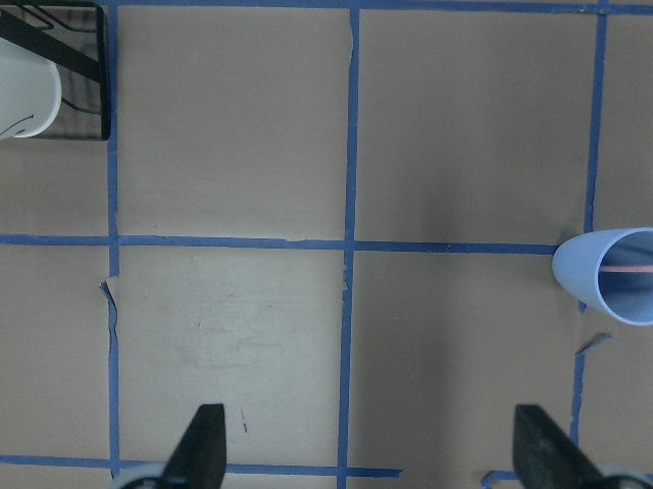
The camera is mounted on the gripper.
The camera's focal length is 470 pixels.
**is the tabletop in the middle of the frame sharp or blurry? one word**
Sharp

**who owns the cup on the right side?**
The photo can't tell me who owns that cup.

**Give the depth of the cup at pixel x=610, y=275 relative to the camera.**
Looks like 0.474 m.

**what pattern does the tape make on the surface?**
The blue tape forms a grid of rectangles.

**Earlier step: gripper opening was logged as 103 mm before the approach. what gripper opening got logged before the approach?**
The logged gripper opening was 103 mm.

